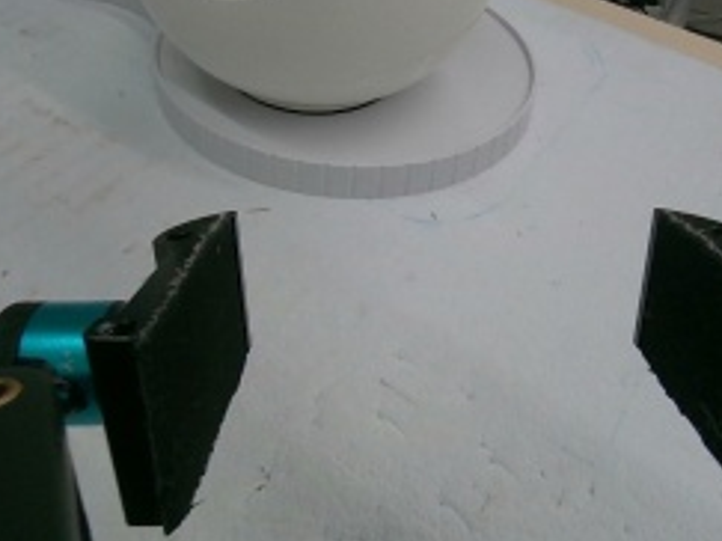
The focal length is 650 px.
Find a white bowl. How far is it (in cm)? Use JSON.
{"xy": [325, 40], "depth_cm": 20.3}
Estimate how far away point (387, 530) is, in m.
0.16
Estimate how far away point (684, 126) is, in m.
0.29
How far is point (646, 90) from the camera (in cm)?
31.1
